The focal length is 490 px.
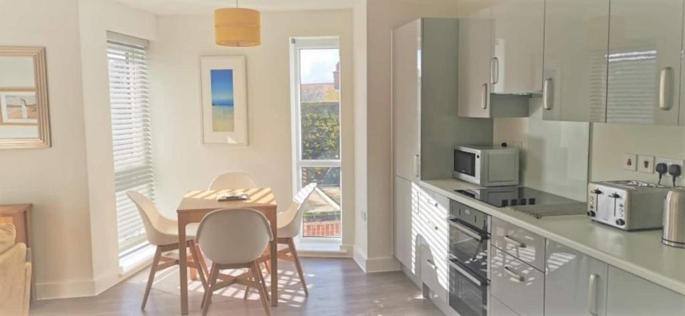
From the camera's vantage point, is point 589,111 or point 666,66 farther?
point 589,111

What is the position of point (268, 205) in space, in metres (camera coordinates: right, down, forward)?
(-0.57, 0.36, 3.73)

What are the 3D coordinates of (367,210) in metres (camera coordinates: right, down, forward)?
(0.23, 0.49, 4.49)

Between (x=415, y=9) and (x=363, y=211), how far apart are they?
1906 mm

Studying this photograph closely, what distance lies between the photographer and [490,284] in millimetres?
2805

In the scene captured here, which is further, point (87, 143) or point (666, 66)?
point (87, 143)

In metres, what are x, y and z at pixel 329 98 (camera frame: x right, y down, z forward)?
(-0.14, -0.63, 5.13)

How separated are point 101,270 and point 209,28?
2.56 m

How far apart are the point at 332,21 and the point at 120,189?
2665 mm

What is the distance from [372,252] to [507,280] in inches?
78.0

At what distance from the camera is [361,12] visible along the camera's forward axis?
445cm

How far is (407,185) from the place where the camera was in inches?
163

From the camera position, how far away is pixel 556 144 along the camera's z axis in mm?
3148

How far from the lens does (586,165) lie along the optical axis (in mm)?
2857

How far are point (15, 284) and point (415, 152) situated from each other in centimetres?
288

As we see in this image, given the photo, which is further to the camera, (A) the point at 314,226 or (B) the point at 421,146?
(A) the point at 314,226

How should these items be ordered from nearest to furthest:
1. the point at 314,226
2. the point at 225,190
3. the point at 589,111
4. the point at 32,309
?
the point at 589,111 < the point at 32,309 < the point at 225,190 < the point at 314,226

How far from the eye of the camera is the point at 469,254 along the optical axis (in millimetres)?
3053

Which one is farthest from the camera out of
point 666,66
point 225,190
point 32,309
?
point 225,190

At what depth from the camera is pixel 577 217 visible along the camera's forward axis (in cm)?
247

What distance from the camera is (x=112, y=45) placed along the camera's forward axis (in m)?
4.59

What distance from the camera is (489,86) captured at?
3.35 meters

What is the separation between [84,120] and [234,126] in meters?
1.49
